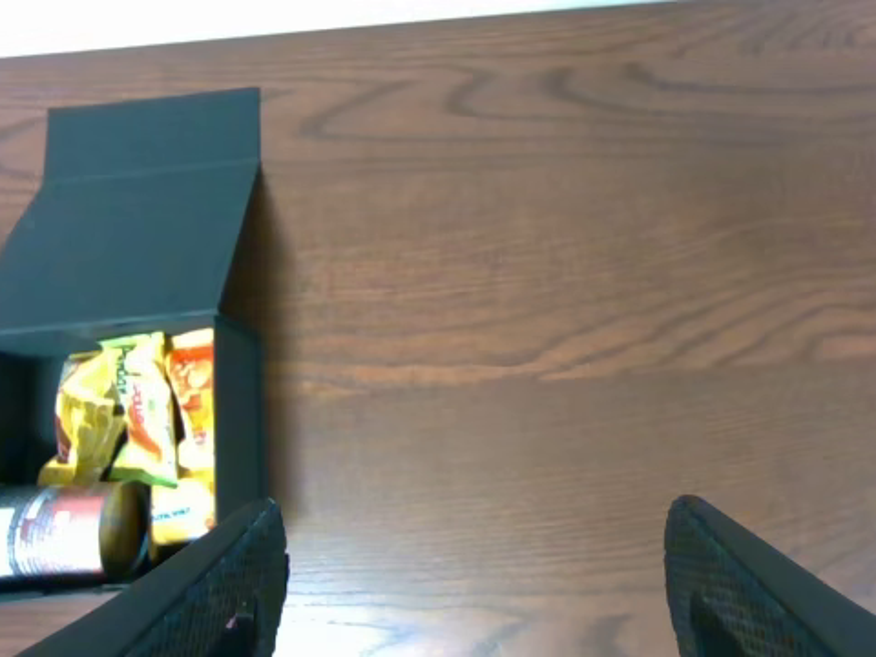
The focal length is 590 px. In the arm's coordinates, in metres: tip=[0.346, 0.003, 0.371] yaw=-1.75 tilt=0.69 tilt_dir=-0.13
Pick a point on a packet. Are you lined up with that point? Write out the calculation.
Packet: at (90, 420)
Spot straight below the gripper: (486, 496)
Error right in the picture ≈ -0.293 m
Error up in the picture ≈ 0.051 m
Picture right, in the arm's axes = (cos(yaw), sin(yaw)) = (cos(-1.75), sin(-1.75)) = (-0.178, -0.984)
Picture up, in the arm's axes = (-sin(yaw), cos(yaw)) = (0.984, -0.178)
Move = error right * picture right + error up * picture up = -0.293 * (-0.178, -0.984) + 0.051 * (0.984, -0.178) = (0.102, 0.279) m
Goal = tip + move = (0.346, 0.003) + (0.102, 0.279) = (0.448, 0.282) m
Distance to move = sqrt(0.102^2 + 0.279^2) = 0.297 m
Lined up (within 0.02 m)? 0.297 >= 0.02, so no
